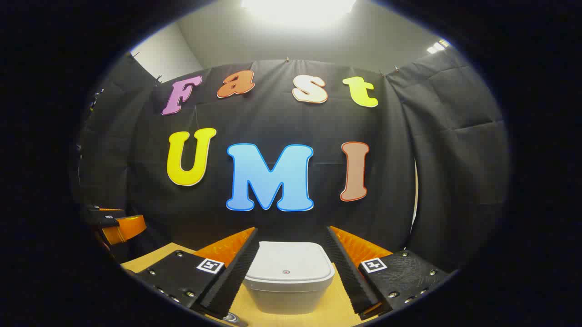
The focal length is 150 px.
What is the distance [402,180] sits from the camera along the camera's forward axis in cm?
54.7

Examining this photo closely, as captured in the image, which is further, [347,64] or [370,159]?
[347,64]

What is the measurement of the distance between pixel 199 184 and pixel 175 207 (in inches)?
8.77

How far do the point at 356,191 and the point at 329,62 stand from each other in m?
0.912

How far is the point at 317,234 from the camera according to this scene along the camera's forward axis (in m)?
0.560

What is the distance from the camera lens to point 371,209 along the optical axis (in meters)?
0.584

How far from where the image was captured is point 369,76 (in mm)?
670

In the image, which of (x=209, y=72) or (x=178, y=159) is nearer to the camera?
(x=178, y=159)

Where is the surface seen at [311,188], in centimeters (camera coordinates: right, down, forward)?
(7.9, 9.2, 56.3)

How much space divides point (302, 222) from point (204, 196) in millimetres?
435

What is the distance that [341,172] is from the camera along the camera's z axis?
1.910 ft

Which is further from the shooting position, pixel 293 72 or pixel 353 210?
pixel 293 72

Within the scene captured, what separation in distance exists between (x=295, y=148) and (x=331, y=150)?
15.1cm

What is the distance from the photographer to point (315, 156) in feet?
1.898

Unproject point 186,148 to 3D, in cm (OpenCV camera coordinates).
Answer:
(-49.5, -10.4, 54.9)

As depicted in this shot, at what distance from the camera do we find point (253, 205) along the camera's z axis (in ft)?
1.753

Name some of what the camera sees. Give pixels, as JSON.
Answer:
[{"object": "lid", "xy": [288, 265]}, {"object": "bin", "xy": [288, 284]}]

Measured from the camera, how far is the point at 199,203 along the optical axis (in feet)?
1.731
